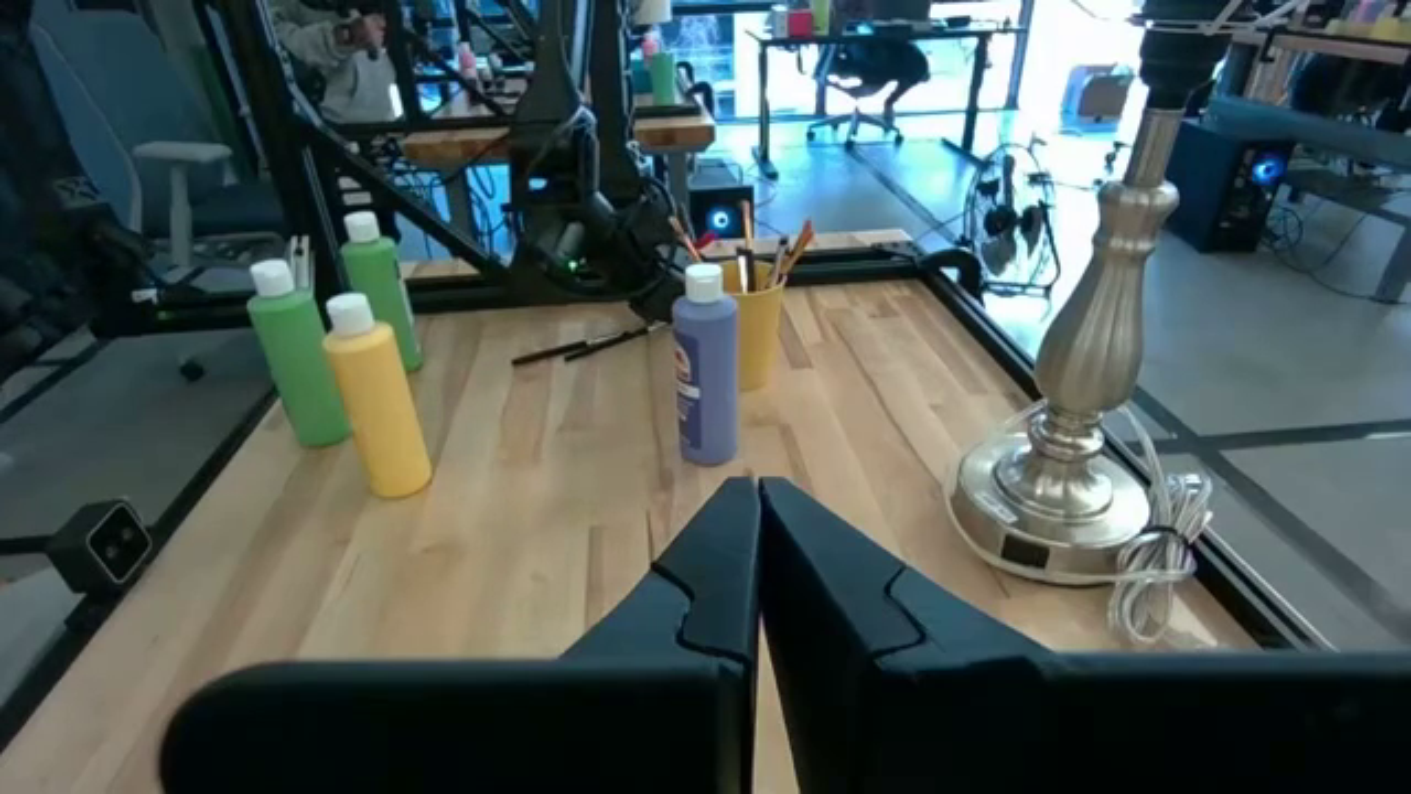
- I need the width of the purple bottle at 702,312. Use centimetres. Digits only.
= 4.6
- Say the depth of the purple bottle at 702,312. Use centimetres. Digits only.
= 52.8
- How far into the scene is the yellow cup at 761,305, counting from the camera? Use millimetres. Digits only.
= 641
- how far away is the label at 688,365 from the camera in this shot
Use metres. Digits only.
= 0.552
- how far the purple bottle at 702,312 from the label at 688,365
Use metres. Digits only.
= 0.046
